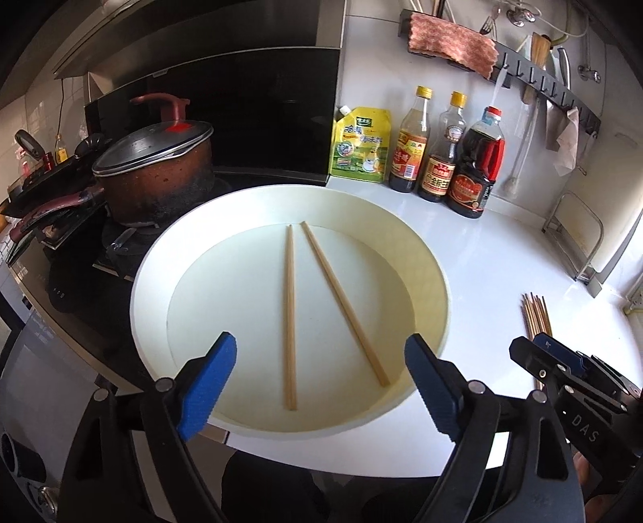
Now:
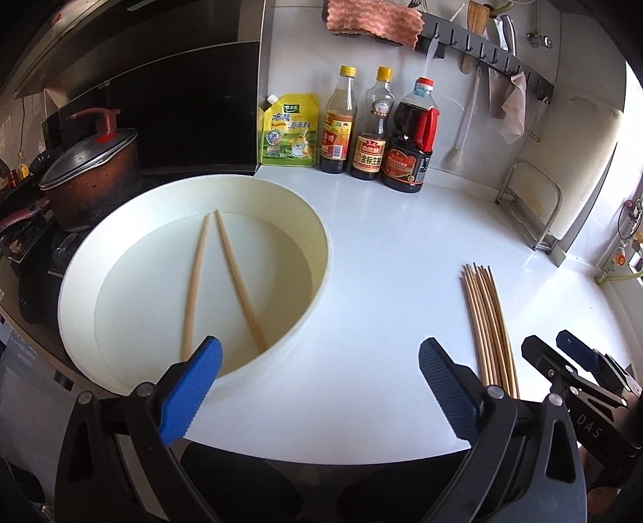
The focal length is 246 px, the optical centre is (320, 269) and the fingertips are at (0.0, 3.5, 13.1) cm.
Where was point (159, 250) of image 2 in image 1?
[243, 258]
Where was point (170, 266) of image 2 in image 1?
[256, 275]
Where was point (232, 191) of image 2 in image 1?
[324, 205]
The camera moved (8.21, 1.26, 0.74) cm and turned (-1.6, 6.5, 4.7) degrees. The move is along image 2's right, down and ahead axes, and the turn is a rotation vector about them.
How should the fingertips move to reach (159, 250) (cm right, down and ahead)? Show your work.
Match in image 1: (243, 258)
Lens distortion: too large to triangulate
Depth by eye ≈ 26.7 cm
Right of the camera ≈ -20.8 cm
Down from the camera ≈ -2.5 cm
From the fingertips = (right, down, depth) − fingertips = (-20.8, -2.5, 26.7) − (0.0, 3.5, 13.1) = (-20.8, -6.0, 13.6) cm
Between the fingers? no
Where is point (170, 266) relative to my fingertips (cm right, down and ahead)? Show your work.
Match in image 1: (256, 275)
Lens distortion: too large to triangulate
Depth by eye ≈ 25.0 cm
Right of the camera ≈ -17.6 cm
Down from the camera ≈ -0.3 cm
From the fingertips = (right, down, depth) − fingertips = (-17.6, -0.3, 25.0) − (0.0, 3.5, 13.1) = (-17.6, -3.8, 11.9) cm
Between the fingers? no
